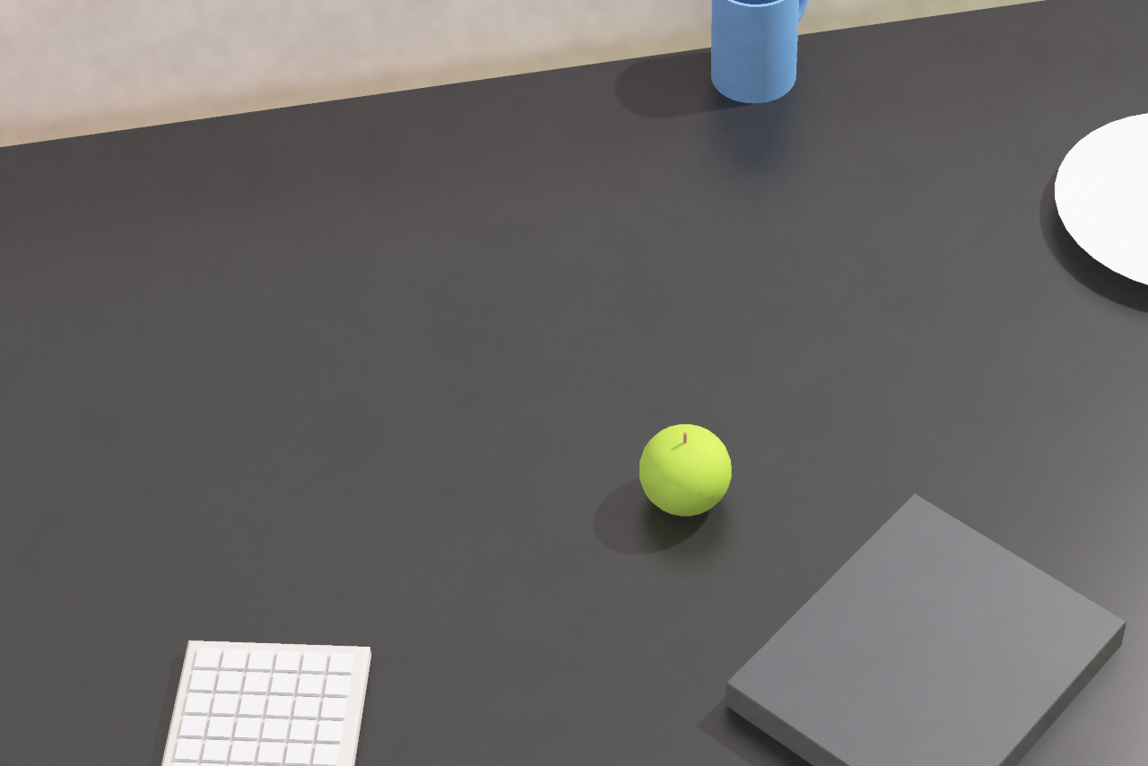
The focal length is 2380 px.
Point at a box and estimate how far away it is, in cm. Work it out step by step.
Position in the image: (926, 653)
Edge pixels: (830, 579), (1026, 752)
Size in pixels = √((1026 - 830)² + (752 - 579)²) = 261 px
Real size ≈ 18.4 cm
Depth = focal length × real size / size in pixels = 2380 × 18.4 / 261 = 167.8 cm
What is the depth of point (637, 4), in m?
2.12
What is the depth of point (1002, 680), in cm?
162.2
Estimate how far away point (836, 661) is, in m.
1.64
